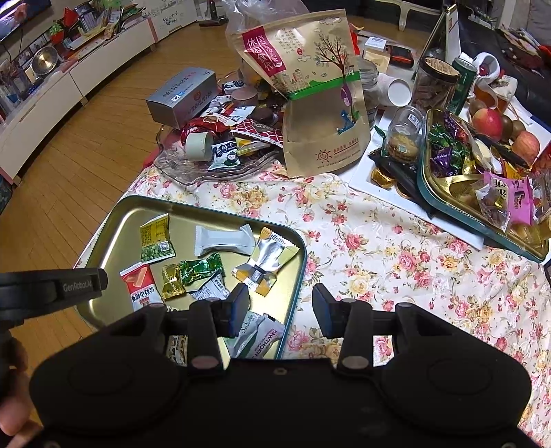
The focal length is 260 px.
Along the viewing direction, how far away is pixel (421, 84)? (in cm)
37.0

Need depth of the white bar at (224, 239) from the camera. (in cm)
31.1

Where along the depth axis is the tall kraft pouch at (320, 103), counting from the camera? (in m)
0.301

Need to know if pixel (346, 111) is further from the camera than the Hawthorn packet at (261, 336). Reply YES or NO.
YES

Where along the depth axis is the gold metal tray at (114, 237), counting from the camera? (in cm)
33.4

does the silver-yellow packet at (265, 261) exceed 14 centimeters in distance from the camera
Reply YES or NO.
YES

